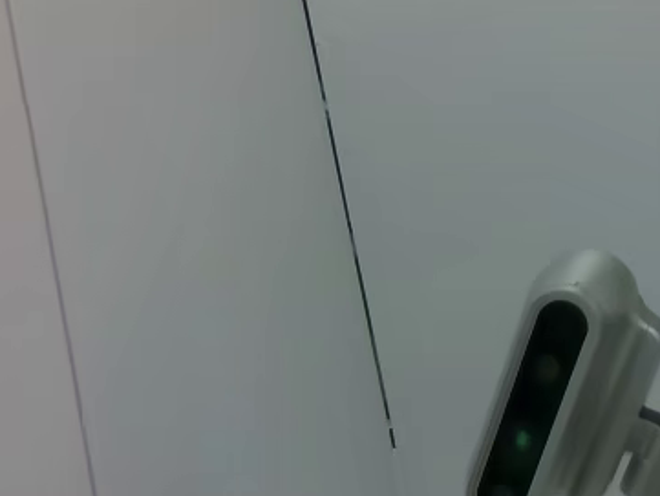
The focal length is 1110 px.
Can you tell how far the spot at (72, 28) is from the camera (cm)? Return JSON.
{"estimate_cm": 67.5}
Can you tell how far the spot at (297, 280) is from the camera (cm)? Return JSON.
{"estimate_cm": 88.3}
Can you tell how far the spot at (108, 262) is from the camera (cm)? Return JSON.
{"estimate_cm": 65.9}
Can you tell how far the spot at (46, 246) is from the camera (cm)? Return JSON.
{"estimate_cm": 60.9}
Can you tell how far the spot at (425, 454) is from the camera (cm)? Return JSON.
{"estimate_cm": 95.6}
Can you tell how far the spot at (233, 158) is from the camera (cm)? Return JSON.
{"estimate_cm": 83.0}
